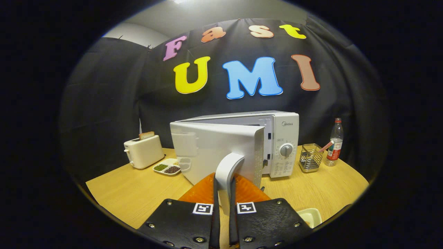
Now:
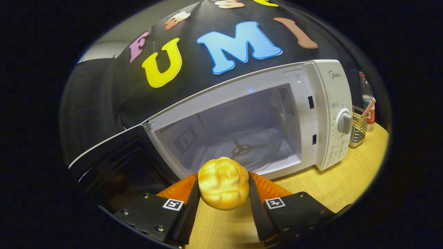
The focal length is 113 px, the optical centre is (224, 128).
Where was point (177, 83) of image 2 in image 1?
[197, 95]
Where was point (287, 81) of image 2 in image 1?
[259, 123]
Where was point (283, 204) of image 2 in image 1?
on the gripper
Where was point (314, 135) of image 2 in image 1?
[268, 154]
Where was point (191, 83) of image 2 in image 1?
[209, 99]
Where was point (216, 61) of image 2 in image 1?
[231, 89]
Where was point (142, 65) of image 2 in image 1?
[174, 69]
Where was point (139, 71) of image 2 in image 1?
[170, 73]
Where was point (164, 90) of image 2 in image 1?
[186, 96]
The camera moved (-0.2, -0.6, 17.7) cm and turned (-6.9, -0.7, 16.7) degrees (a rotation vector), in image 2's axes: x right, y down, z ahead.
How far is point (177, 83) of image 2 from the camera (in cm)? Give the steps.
Same point in image 1: (197, 95)
Lens distortion: too large to triangulate
Depth by eye ≈ 48.6 cm
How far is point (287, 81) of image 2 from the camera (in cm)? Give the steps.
Same point in image 1: (259, 123)
Lens distortion: too large to triangulate
Depth by eye ≈ 12.7 cm
